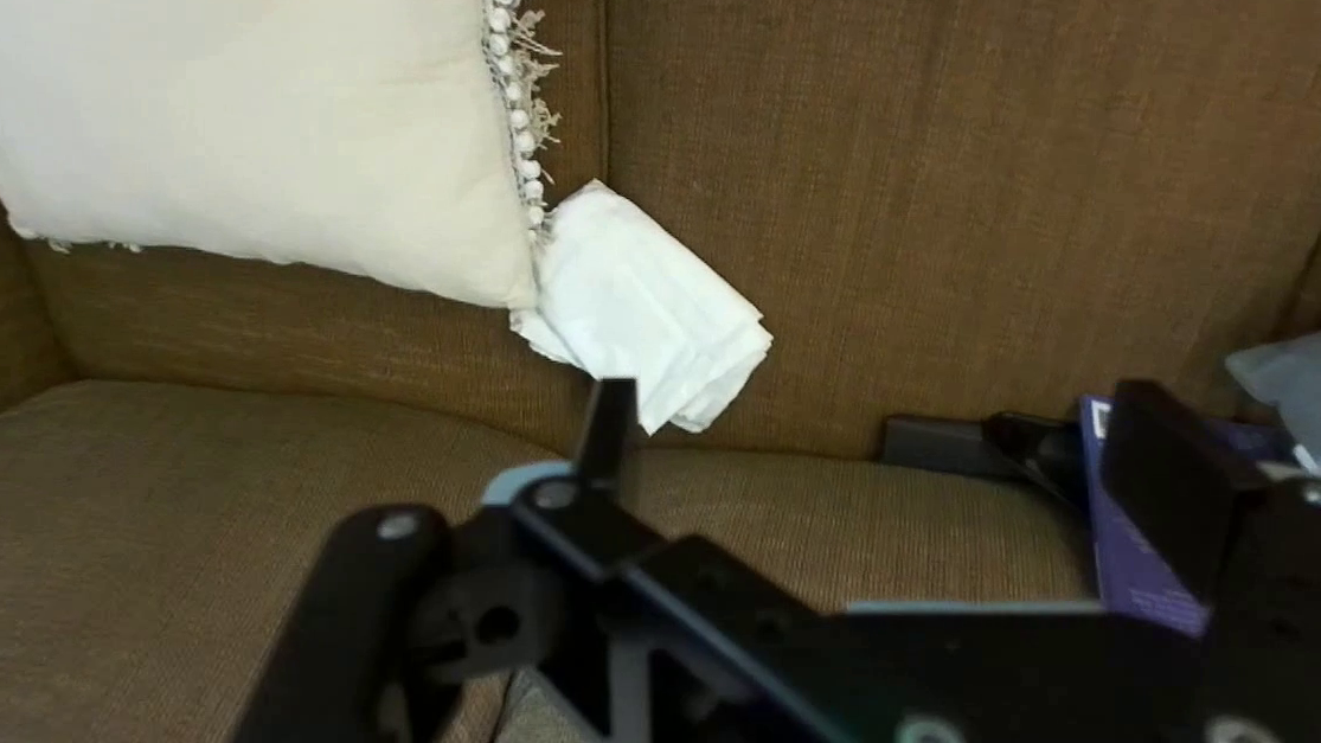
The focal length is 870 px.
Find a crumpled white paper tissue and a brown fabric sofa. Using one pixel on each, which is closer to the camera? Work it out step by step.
Crumpled white paper tissue: pixel (655, 316), depth ≈ 68.9 cm
Brown fabric sofa: pixel (946, 161), depth ≈ 62.0 cm
Depths: 62.0 < 68.9
Closer to the camera: brown fabric sofa
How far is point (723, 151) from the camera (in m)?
0.651
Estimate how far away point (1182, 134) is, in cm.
58.1
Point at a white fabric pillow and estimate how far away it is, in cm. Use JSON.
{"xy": [237, 90], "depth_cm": 56.8}
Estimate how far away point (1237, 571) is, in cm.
9.4
